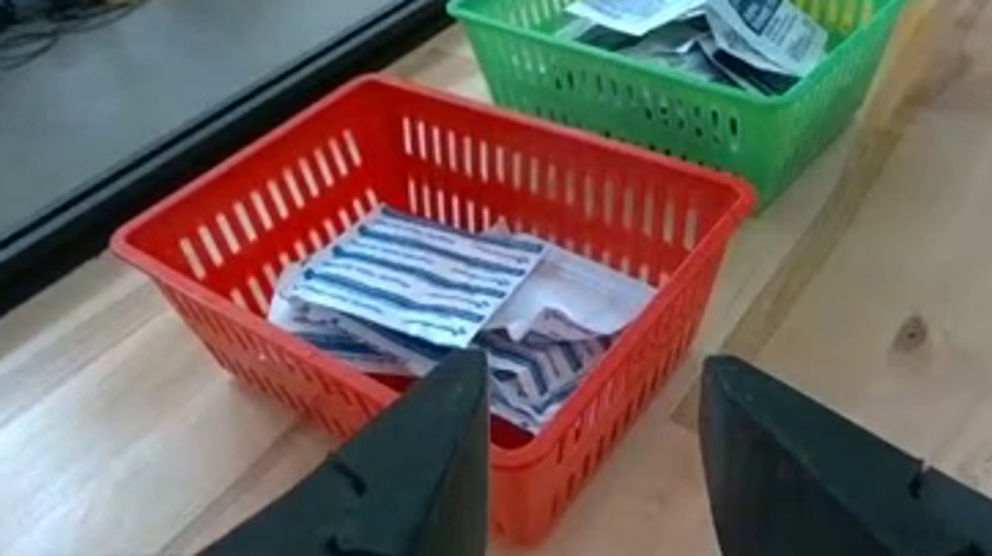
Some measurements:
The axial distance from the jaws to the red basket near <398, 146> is 22cm.
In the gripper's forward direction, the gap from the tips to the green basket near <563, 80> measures 24cm.
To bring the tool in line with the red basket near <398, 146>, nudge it left.
